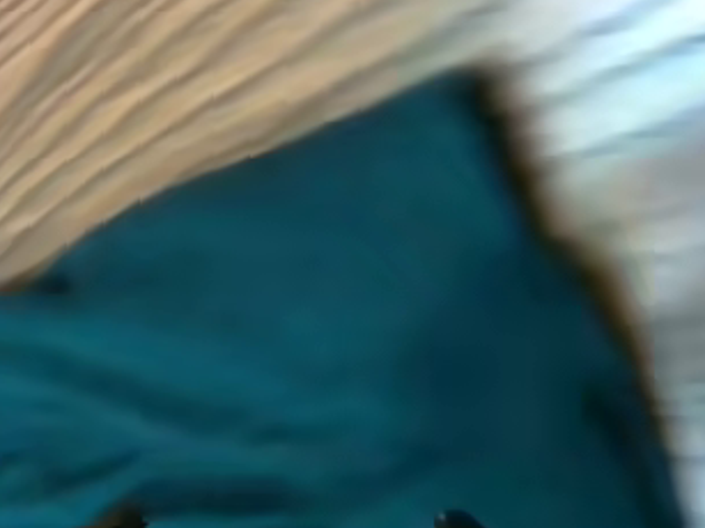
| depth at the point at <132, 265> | 0.198 m |
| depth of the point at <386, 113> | 0.142 m |
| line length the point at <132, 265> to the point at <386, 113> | 0.092 m |
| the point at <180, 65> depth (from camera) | 0.170 m |
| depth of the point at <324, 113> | 0.152 m |
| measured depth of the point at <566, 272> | 0.134 m |
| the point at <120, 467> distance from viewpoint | 0.233 m |
